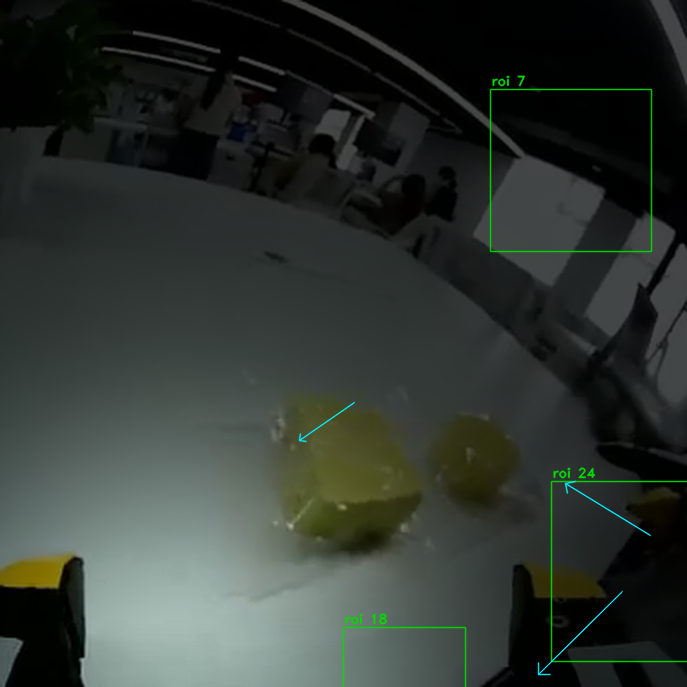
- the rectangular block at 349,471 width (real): 8.3cm
